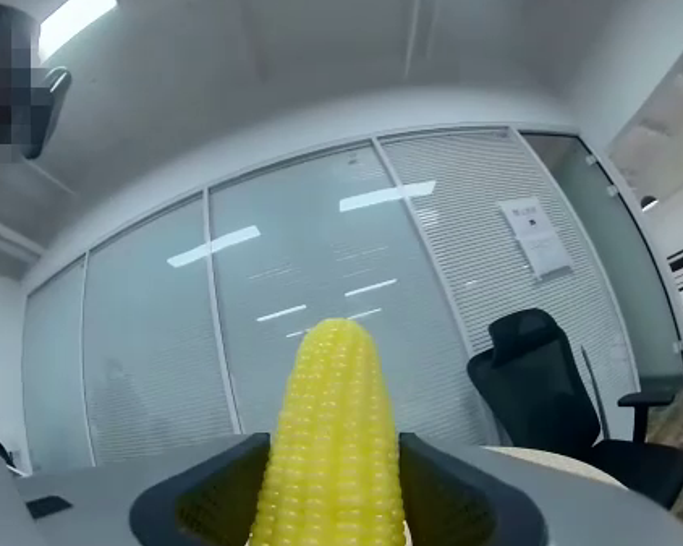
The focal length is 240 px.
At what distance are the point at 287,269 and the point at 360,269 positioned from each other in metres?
0.354

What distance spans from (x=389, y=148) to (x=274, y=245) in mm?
944

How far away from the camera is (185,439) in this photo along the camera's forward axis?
0.869 meters

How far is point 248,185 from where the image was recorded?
1433 millimetres

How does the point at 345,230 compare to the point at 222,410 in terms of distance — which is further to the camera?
the point at 345,230

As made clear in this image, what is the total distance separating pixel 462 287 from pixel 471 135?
1177 mm

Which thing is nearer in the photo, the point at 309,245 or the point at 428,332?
the point at 428,332

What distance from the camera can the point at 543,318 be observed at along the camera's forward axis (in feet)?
2.804

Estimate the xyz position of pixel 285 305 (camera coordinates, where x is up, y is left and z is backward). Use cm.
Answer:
(-14.8, 26.2, -111.8)

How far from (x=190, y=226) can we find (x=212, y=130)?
0.890 m

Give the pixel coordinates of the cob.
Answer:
[332,517]

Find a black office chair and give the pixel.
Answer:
[557,383]

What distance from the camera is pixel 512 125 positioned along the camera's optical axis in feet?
5.235

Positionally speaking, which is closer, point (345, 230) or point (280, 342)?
point (280, 342)

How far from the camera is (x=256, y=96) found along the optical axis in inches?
70.28

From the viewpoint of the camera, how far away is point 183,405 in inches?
36.87

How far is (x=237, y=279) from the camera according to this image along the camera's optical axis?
1184mm

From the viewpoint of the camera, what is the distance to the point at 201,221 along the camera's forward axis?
4.432 feet

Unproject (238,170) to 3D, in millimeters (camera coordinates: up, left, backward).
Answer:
(659, 634, -1458)
